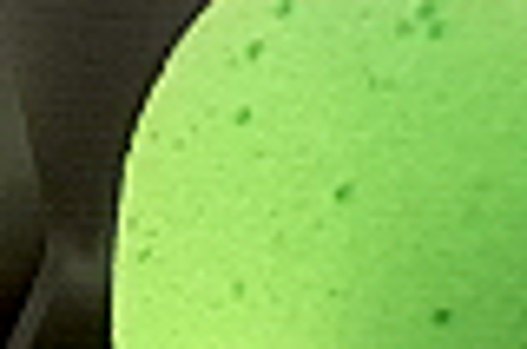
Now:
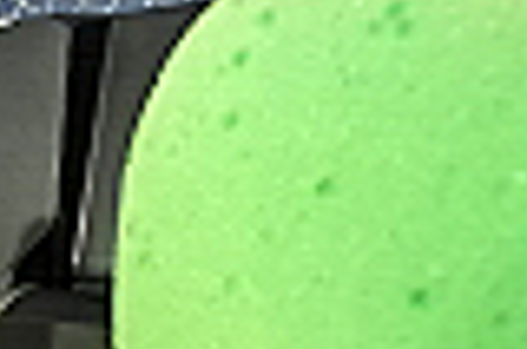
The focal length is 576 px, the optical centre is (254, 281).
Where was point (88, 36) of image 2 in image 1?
out of view
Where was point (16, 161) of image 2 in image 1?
out of view
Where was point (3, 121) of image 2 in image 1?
out of view
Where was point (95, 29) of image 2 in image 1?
out of view
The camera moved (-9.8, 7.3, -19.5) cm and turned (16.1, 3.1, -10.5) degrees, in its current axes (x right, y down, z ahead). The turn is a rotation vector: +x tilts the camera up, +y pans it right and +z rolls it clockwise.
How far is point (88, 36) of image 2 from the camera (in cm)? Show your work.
Same point in image 1: out of view, so can't triangulate
Depth ≈ 51.7 cm
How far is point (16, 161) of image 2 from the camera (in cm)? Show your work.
Same point in image 1: out of view, so can't triangulate
Depth ≈ 52.2 cm
